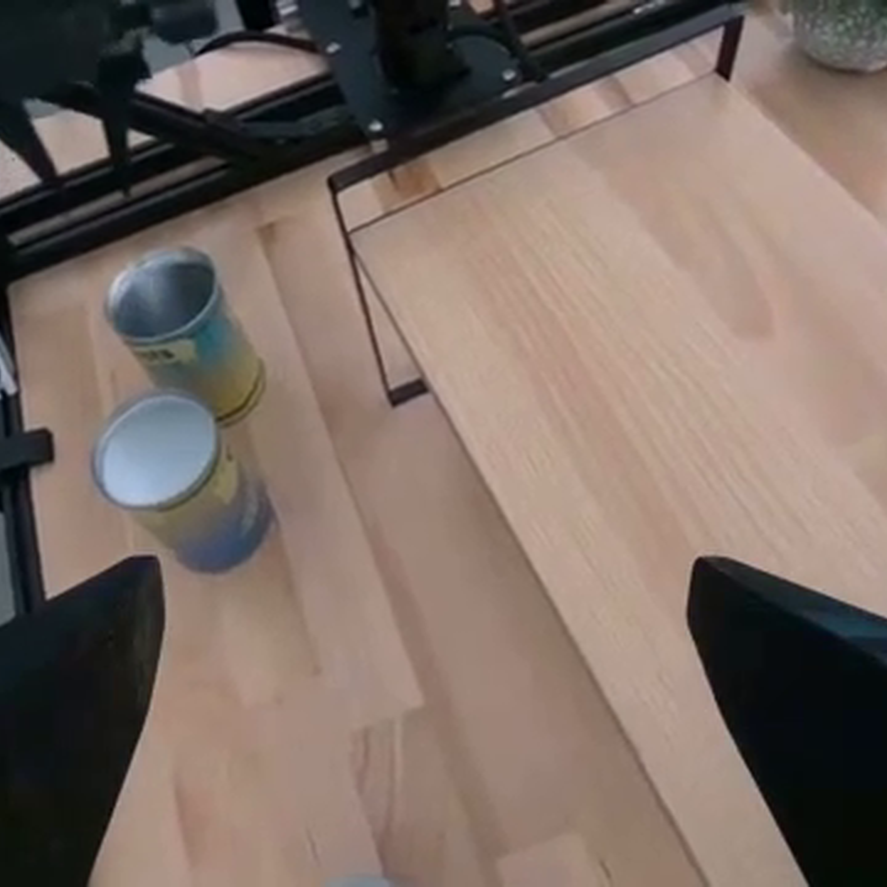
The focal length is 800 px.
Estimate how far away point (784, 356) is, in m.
0.303
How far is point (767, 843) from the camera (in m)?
0.227
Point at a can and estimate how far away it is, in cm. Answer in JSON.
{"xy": [168, 316], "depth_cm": 46.1}
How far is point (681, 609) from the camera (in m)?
0.264
